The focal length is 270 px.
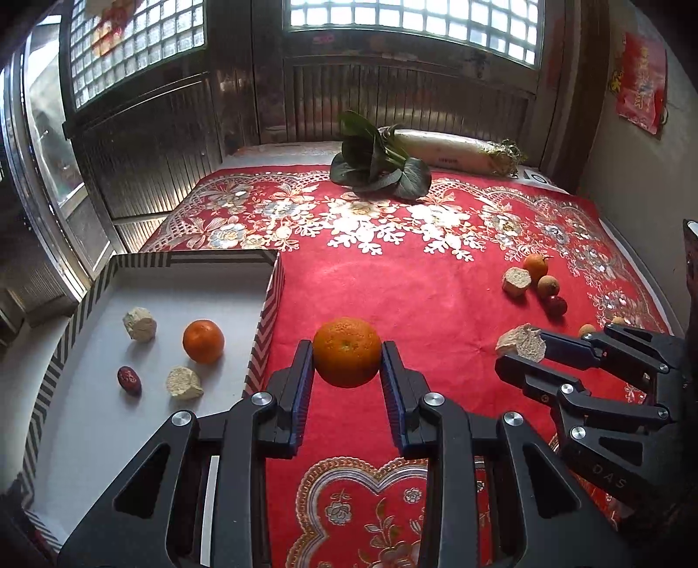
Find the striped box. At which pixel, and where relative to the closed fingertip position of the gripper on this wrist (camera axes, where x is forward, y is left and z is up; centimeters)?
(265, 314), offset (5.9, 5.8, 1.3)

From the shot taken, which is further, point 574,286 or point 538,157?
point 538,157

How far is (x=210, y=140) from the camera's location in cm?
59.4

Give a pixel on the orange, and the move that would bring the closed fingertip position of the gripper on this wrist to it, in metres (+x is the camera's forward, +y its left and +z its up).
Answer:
(346, 351), offset (-0.025, -0.001, 0.008)

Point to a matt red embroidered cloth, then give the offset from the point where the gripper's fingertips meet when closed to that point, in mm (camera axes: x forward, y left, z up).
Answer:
(393,285), offset (124, -46, 35)

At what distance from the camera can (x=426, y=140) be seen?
42.9cm

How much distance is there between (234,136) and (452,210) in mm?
583

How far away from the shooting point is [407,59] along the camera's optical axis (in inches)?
17.22

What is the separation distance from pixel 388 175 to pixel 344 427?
33.6 centimetres

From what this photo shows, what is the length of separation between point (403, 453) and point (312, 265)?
8.74 inches

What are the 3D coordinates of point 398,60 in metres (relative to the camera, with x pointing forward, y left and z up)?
(0.443, -0.119, 0.508)

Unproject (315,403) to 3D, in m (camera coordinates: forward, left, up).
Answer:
(0.175, 0.021, -0.083)

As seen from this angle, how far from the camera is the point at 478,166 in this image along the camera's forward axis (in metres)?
0.438

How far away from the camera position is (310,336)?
0.701 ft

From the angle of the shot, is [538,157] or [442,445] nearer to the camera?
[442,445]

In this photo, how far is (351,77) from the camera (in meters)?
0.486

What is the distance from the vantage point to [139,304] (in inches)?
8.83

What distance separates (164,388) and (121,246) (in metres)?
1.133

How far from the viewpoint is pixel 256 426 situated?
0.068 m

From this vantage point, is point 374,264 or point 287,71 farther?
point 287,71
